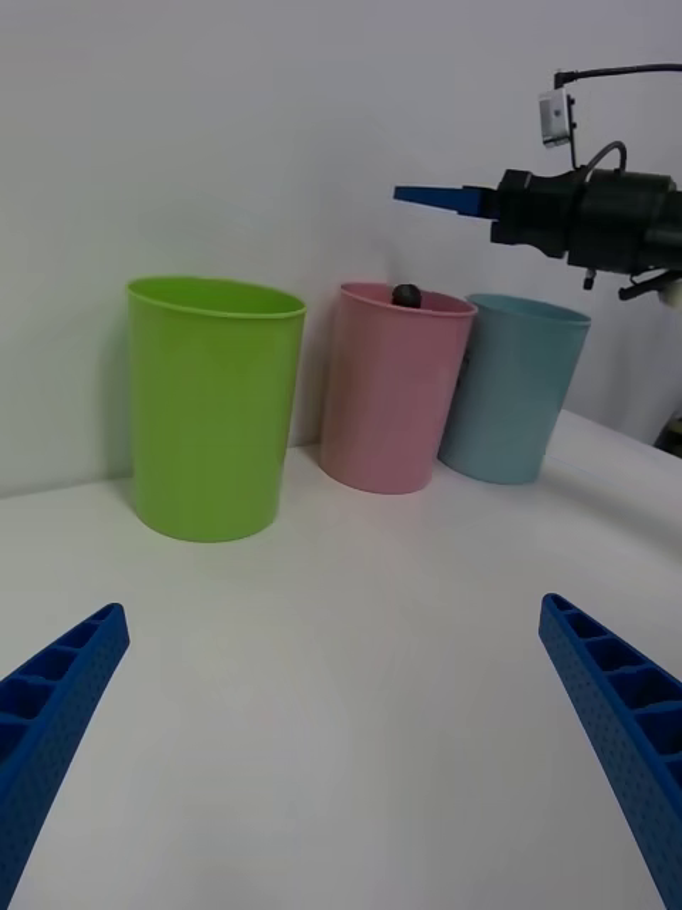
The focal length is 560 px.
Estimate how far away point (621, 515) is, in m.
0.674
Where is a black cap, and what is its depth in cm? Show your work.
Pixel: (408, 293)
Endpoints: (391, 295), (421, 295)
Apparent size = 421 - 391 = 30 px
Real size: about 3.1 cm
Depth = focal length * real size / apparent size = 560 * 3.1 / 30 = 57.9 cm
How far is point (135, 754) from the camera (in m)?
0.317
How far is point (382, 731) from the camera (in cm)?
35.5
